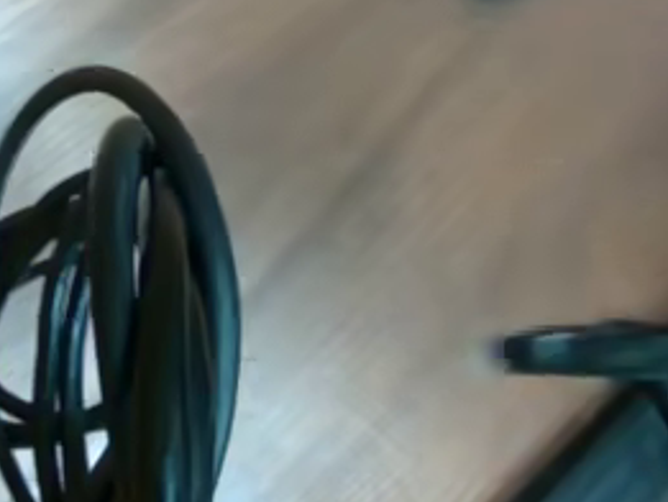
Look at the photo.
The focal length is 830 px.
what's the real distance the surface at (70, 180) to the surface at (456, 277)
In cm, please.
18.9

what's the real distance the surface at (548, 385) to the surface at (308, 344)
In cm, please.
14.0

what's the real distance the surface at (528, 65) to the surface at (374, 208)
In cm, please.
10.0

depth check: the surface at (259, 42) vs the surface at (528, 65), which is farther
surface at (528, 65)

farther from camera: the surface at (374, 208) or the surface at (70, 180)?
surface at (374, 208)

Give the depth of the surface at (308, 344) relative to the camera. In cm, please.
35.0

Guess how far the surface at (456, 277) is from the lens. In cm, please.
38.8

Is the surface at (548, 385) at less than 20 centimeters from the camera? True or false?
false

